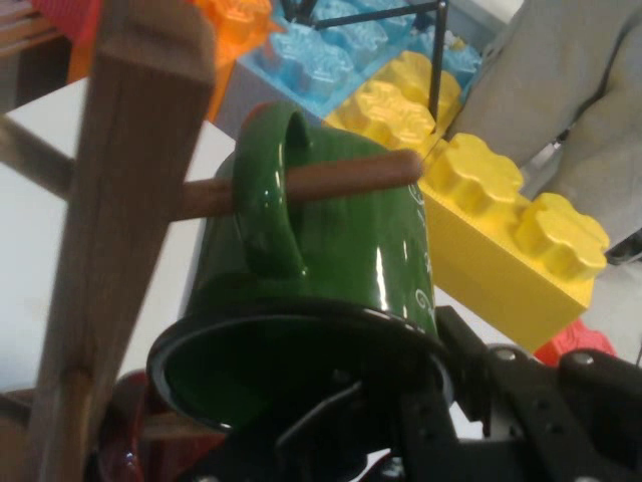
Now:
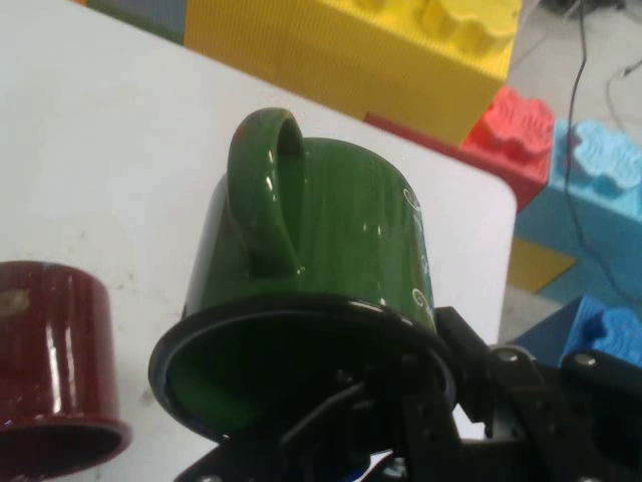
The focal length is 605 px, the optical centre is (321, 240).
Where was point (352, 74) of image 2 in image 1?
[436, 265]
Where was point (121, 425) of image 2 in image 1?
out of view
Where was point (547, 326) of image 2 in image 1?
out of view
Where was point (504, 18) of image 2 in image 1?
[594, 251]
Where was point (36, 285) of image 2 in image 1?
hidden
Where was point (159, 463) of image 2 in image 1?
out of view
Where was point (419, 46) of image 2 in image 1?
[510, 256]
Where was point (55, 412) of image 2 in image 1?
out of view
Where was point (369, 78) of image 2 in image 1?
[451, 273]
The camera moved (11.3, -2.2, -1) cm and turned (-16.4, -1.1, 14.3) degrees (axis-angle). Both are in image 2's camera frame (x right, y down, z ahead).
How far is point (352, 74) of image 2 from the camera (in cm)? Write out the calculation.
Match in image 1: (436, 265)
Lens distortion: small
Without the rotation = (436, 265) rotated by (16.4, 1.1, -14.3) degrees = (433, 58)
Parallax in x = 433 − 352 = 81 px
Pixels from centre = 433 − 321 = 112 px
Depth = (focal length × move right − pixels from centre × move ahead) / parallax = (605 × 11.3 − 112 × (-1)) / 81 = (6836.5 − (-112)) / 81 = 6948.5 / 81 = 85.8 cm
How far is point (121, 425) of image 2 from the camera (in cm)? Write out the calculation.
Match in image 1: out of view, so can't triangulate
Depth ≈ 29.8 cm
